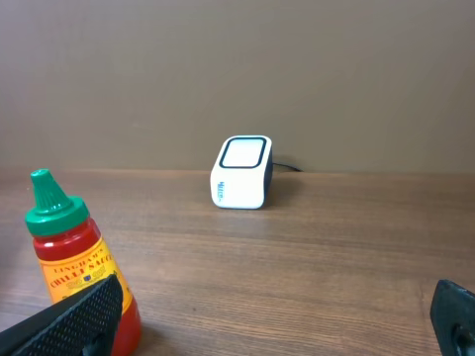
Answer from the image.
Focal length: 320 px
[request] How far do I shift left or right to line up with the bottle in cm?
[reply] left 15.2
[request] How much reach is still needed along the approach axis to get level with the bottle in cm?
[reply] 11.9
